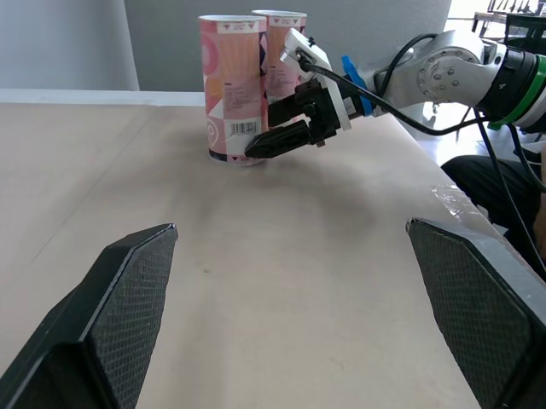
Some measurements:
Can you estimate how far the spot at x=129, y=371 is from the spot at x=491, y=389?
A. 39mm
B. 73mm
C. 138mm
B. 73mm
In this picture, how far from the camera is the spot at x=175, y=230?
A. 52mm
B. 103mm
B. 103mm
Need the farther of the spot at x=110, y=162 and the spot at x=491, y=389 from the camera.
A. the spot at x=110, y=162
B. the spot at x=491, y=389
A. the spot at x=110, y=162
